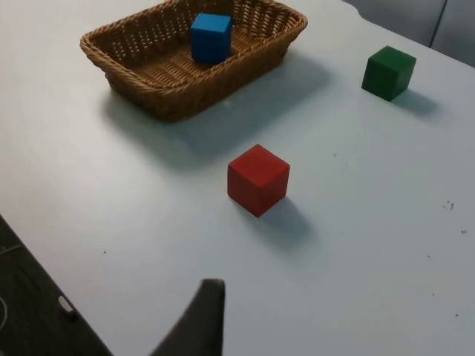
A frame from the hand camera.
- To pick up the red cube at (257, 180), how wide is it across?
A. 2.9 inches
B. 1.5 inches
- A
